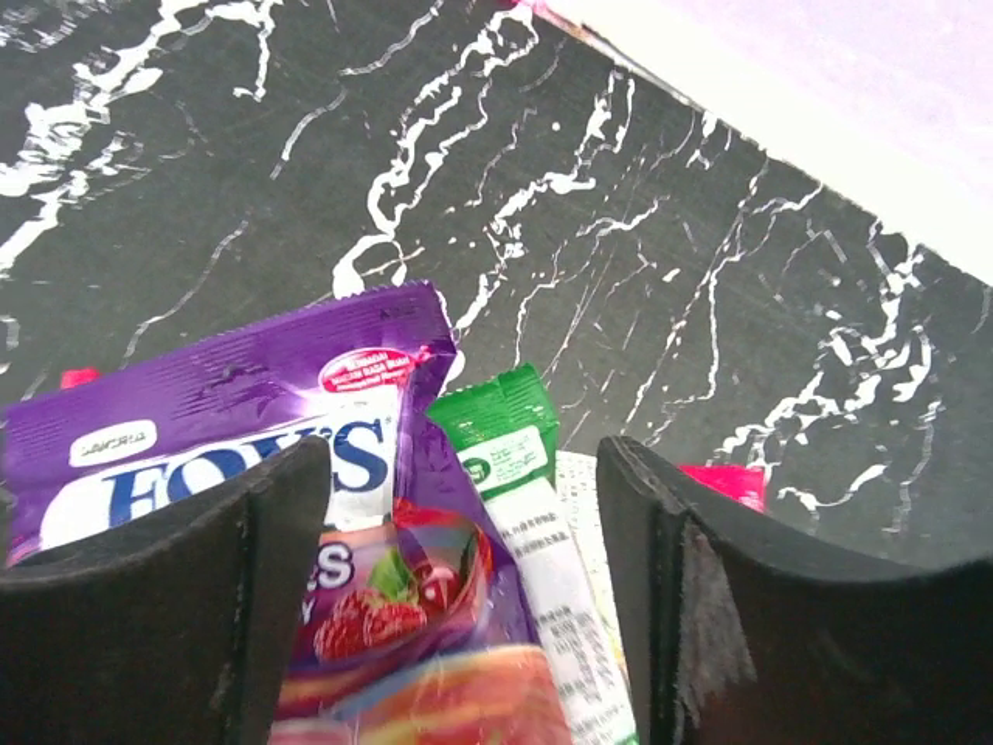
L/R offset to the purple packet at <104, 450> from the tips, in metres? Close to 0.10 m to the left.
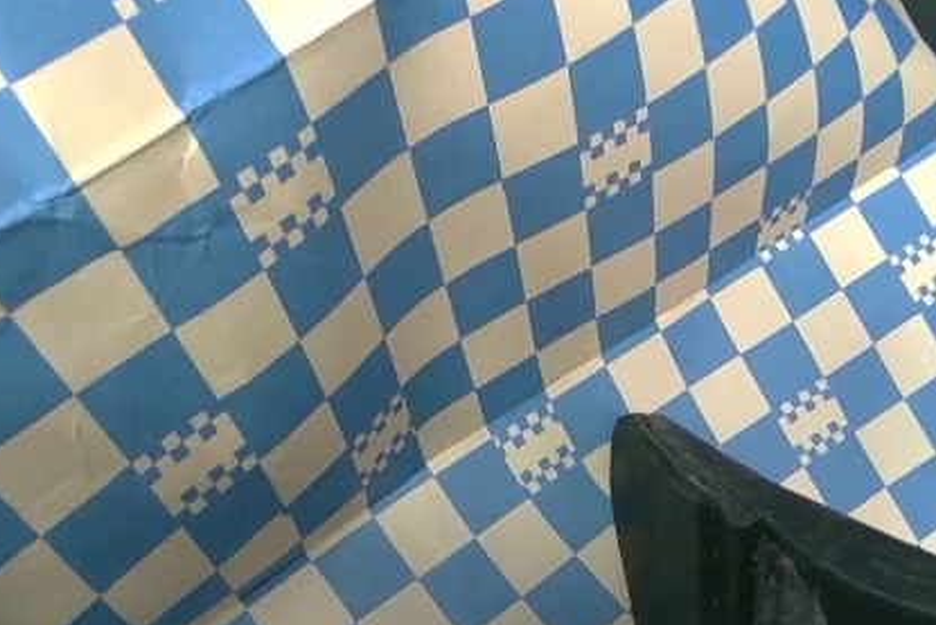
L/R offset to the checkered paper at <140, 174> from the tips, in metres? Close to 0.02 m to the left.
